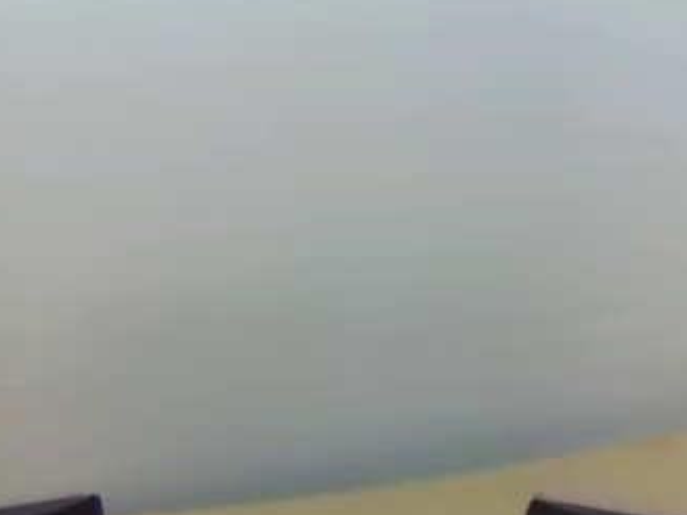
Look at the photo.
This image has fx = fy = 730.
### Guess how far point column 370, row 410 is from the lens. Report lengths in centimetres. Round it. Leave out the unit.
61

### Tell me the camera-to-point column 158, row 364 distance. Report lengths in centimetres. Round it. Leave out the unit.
57

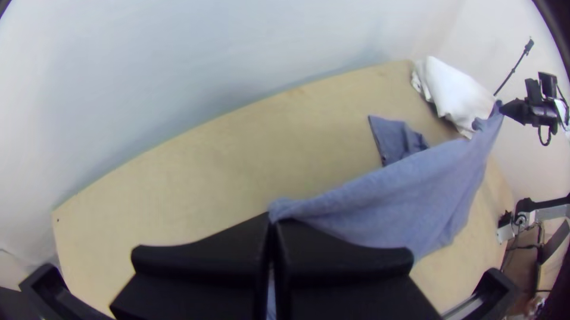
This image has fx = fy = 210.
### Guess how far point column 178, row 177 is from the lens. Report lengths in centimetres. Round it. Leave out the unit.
29

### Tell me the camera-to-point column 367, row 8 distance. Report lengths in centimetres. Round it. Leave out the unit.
40

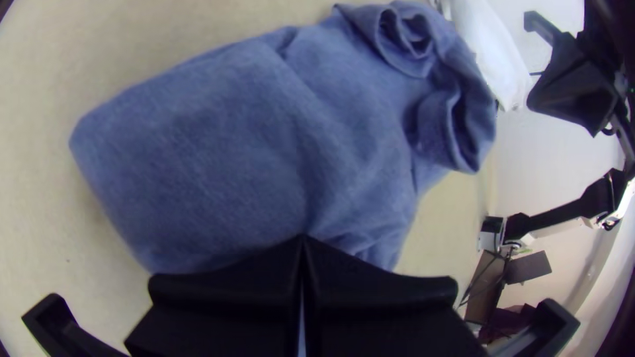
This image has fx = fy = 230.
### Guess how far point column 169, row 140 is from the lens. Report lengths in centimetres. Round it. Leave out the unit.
8

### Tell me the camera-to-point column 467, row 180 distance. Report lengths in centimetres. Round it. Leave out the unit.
33

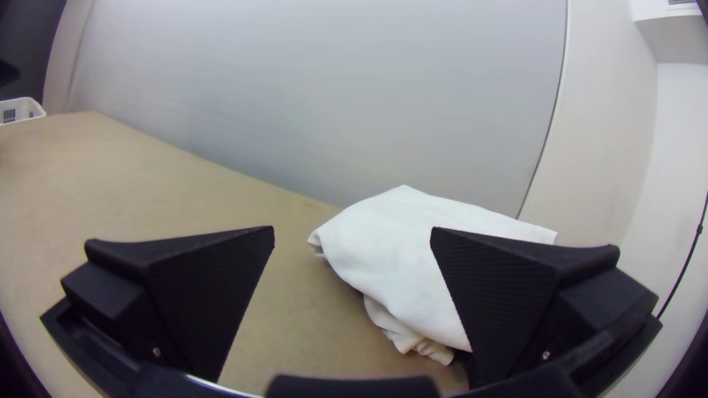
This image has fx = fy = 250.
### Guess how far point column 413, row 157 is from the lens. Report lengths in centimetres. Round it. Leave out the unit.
61

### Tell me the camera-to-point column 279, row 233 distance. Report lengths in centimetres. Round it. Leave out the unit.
37

